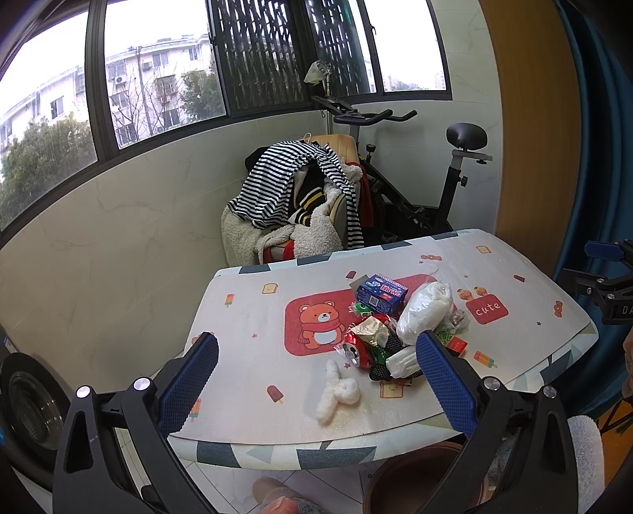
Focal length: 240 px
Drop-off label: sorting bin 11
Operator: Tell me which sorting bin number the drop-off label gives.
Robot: Bin 11
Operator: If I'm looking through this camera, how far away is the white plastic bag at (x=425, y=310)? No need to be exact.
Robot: Approximately 0.33 m
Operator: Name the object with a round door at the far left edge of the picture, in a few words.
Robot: A front-loading washing machine
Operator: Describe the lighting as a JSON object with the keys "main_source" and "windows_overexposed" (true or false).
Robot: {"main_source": "daylight from the windows", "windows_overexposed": true}
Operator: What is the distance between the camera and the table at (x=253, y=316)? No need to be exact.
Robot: Approximately 0.56 m
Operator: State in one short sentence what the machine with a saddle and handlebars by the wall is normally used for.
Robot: It is used for pedalling indoors to get exercise.
